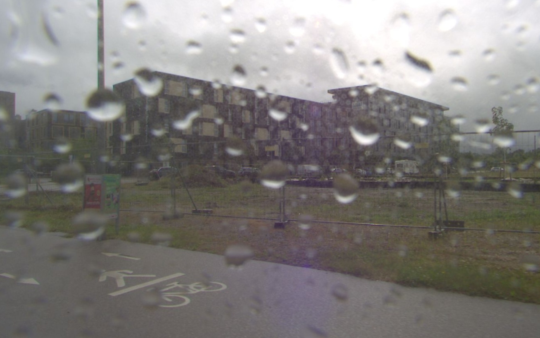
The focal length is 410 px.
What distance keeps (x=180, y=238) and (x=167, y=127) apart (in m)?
62.0

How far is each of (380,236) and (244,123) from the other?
71.1 meters

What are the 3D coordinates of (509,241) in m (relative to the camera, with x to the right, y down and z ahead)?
(4.39, 1.29, 7.12)

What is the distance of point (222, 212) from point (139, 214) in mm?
2413

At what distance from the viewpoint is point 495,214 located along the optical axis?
1221 cm

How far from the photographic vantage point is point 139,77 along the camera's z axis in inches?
2765

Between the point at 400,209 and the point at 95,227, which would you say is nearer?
the point at 95,227

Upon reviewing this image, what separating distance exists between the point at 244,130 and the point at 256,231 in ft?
232

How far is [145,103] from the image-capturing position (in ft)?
226

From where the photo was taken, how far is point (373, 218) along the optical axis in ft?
38.8

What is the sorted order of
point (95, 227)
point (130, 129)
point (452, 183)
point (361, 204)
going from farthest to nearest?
point (130, 129)
point (452, 183)
point (361, 204)
point (95, 227)

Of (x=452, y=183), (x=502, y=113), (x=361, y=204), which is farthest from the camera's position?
(x=452, y=183)

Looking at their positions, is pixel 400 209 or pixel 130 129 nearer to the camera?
pixel 400 209

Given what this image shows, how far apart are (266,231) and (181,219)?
3.16m

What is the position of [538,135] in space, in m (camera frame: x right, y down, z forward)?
(4.84, -0.58, 6.93)

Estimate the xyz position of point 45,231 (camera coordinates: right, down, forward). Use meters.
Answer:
(-4.97, 1.34, 9.57)

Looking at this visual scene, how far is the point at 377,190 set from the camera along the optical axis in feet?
86.7

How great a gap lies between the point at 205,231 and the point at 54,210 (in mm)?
6697

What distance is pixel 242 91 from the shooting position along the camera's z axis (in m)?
78.2

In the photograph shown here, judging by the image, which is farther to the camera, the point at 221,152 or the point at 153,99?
the point at 221,152

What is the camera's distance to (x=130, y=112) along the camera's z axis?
72507 mm

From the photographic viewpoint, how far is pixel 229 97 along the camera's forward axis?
76.1 metres

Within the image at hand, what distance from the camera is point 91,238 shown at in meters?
8.36
